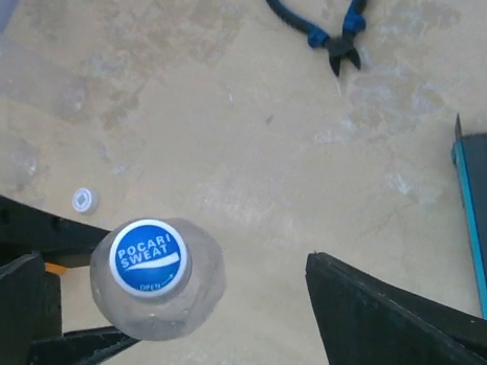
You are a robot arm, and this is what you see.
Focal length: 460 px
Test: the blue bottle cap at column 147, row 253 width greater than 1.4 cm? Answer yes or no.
yes
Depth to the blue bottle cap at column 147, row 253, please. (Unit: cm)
16.6 cm
